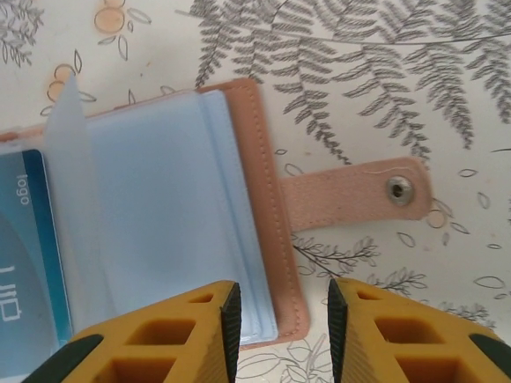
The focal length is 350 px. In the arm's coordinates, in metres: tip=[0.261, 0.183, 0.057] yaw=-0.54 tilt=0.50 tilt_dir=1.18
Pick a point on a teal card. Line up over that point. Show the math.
Teal card: pixel (21, 250)
Where the gripper would land: (293, 260)
Offset right in the image ~ -0.108 m
Offset up in the image ~ 0.004 m
Image right, in the arm's axes = (cos(yaw), sin(yaw)) = (cos(-0.54), sin(-0.54)) = (0.858, -0.514)
Image up, in the arm's axes = (-sin(yaw), cos(yaw)) = (0.514, 0.858)
Move = offset right * image right + offset up * image up = -0.108 * (0.858, -0.514) + 0.004 * (0.514, 0.858) = (-0.091, 0.059) m
New position = tip + move = (0.261, 0.183) + (-0.091, 0.059) = (0.170, 0.242) m
Length of the move = sqrt((-0.091)**2 + 0.059**2) = 0.108 m
Already lined up (within 0.02 m)? 0.108 >= 0.02, so no
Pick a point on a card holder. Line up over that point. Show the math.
Card holder: pixel (175, 224)
Where the gripper would land: (293, 260)
Offset right in the image ~ -0.048 m
Offset up in the image ~ 0.014 m
Image right, in the arm's axes = (cos(yaw), sin(yaw)) = (cos(-0.54), sin(-0.54)) = (0.858, -0.514)
Image up, in the arm's axes = (-sin(yaw), cos(yaw)) = (0.514, 0.858)
Move = offset right * image right + offset up * image up = -0.048 * (0.858, -0.514) + 0.014 * (0.514, 0.858) = (-0.034, 0.037) m
New position = tip + move = (0.261, 0.183) + (-0.034, 0.037) = (0.227, 0.220) m
Length of the move = sqrt((-0.034)**2 + 0.037**2) = 0.050 m
Already lined up (within 0.02 m)? 0.050 >= 0.02, so no
